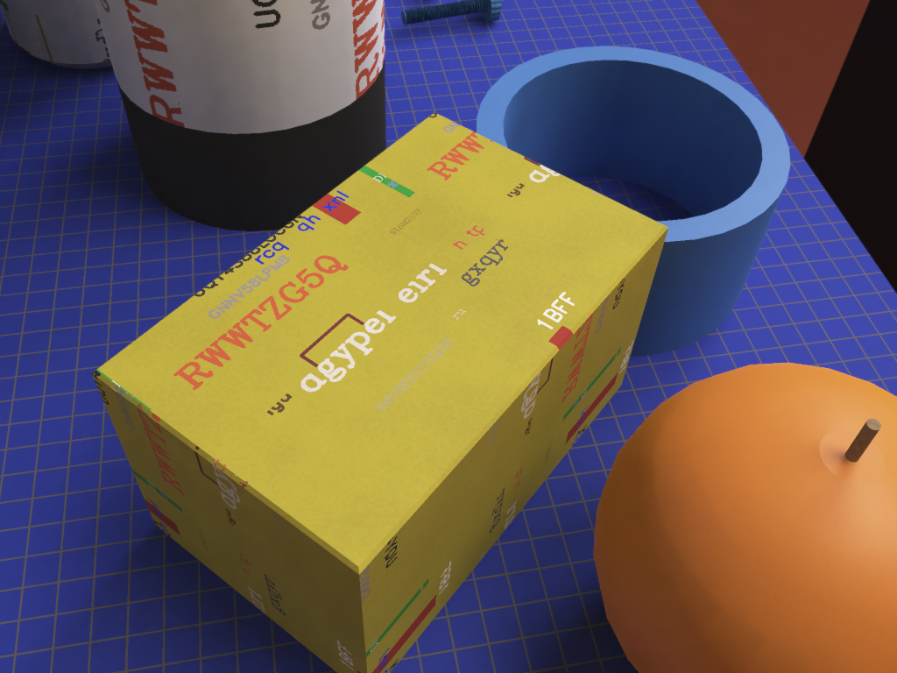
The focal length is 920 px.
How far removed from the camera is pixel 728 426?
0.176 meters

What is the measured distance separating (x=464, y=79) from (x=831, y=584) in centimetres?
26.3

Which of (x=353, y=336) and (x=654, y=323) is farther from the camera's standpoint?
(x=654, y=323)

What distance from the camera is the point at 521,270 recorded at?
209 mm

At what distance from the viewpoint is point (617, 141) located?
31.9cm

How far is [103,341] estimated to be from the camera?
0.897 feet

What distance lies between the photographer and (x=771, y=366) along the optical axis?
0.635ft

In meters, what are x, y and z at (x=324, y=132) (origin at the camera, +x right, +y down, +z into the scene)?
(-0.039, -0.064, 0.287)

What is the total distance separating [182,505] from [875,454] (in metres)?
0.144

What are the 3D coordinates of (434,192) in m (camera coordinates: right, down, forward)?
(-0.004, -0.035, 0.225)

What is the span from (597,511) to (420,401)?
1.96 inches

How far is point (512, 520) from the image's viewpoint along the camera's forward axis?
0.780ft

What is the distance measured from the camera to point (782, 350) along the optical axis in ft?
0.923

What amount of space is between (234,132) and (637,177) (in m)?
0.142

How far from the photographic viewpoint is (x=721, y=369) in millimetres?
275

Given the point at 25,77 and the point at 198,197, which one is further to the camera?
the point at 25,77
